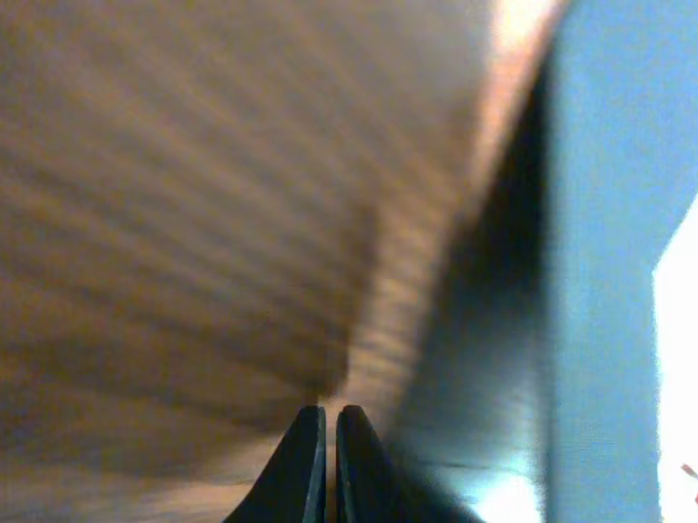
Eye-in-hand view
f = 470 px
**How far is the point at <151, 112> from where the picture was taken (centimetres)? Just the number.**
6.0

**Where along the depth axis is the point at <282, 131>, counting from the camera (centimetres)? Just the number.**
7.4

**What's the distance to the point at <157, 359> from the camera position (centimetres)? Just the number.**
7.4

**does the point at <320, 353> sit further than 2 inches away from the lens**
yes

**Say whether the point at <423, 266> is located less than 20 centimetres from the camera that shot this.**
yes

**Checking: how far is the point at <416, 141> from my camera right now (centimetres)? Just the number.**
9.7

